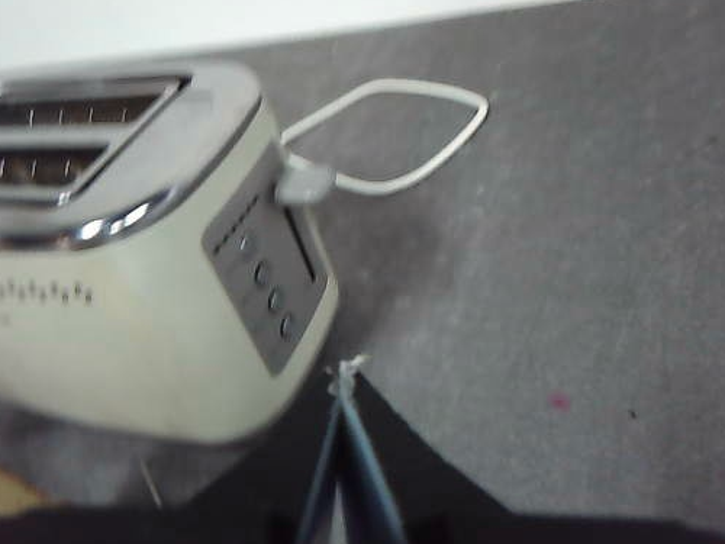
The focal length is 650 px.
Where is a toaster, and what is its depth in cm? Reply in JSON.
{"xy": [84, 231], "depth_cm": 27.2}
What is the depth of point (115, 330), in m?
0.309
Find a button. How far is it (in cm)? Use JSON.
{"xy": [261, 272], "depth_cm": 33.8}
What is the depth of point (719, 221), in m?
0.426
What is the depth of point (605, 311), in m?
0.397
